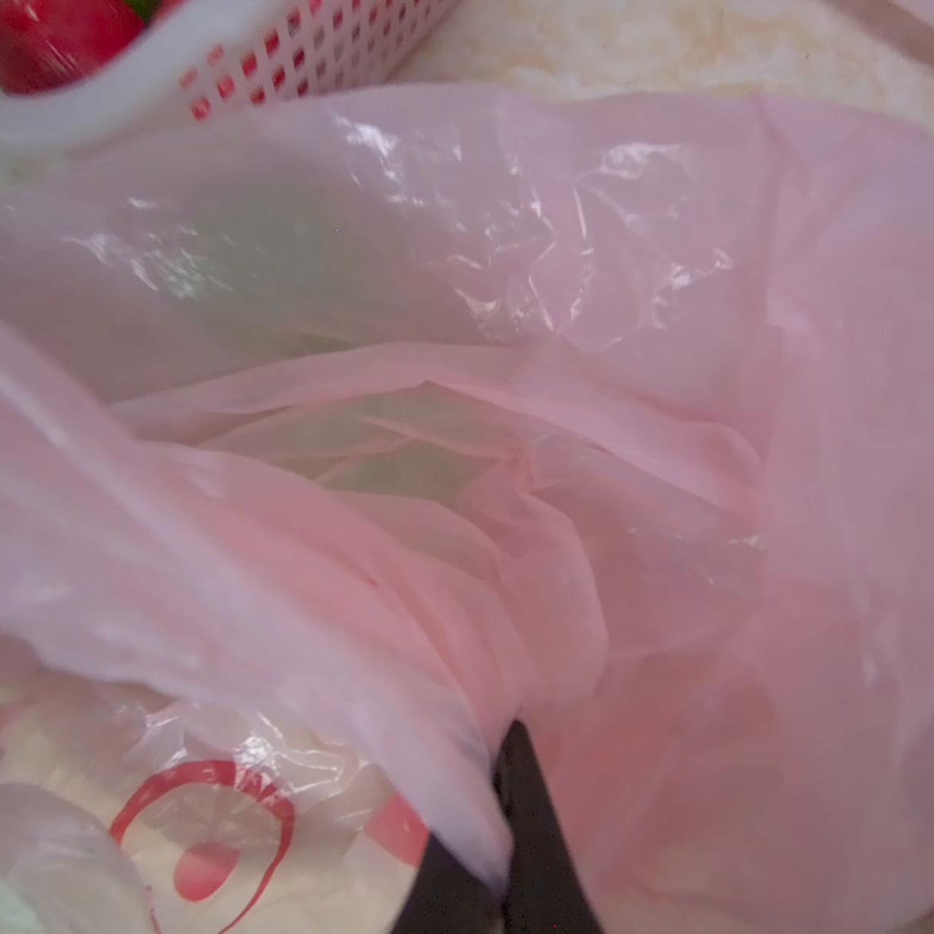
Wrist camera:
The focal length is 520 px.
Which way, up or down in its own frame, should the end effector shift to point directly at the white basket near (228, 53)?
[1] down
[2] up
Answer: 2
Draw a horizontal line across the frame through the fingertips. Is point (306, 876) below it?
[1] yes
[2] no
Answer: 1
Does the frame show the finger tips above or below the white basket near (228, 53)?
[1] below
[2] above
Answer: 1
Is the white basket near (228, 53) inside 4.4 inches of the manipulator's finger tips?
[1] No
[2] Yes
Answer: 1
